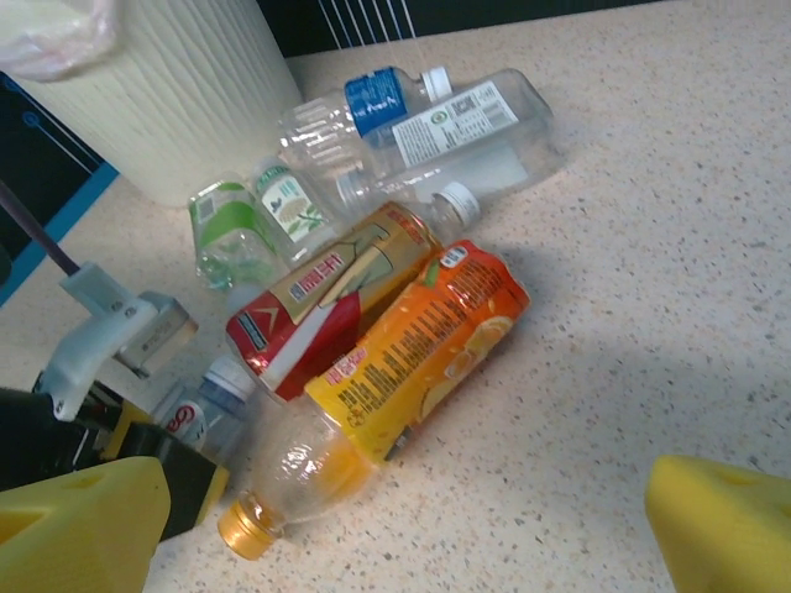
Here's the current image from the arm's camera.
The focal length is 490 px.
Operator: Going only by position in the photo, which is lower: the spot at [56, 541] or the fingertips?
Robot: The spot at [56, 541] is lower in the photo.
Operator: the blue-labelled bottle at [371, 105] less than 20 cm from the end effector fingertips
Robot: No
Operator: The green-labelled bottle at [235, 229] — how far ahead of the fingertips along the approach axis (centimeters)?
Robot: Around 29.0 cm to go.
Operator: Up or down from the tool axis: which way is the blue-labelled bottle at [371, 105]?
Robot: Move up.
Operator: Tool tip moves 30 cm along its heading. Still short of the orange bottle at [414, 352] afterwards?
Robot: No
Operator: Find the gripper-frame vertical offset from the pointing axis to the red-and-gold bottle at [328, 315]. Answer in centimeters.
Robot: Shift 6.0 cm down.
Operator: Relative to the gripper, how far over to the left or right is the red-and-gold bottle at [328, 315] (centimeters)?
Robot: 4.3 cm left, approximately.
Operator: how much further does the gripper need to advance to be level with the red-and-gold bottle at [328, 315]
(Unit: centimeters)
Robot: 18.2 cm in the pointing direction.
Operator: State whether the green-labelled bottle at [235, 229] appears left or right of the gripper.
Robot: It's left for the green-labelled bottle at [235, 229].
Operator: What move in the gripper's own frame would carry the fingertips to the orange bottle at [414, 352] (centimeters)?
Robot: Shift 0.7 cm right, 6.1 cm down and 14.2 cm forward.
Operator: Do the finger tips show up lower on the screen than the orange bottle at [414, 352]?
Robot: Yes.
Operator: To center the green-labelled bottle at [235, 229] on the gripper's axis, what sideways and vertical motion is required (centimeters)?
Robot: Shift 12.8 cm left and 4.3 cm down.
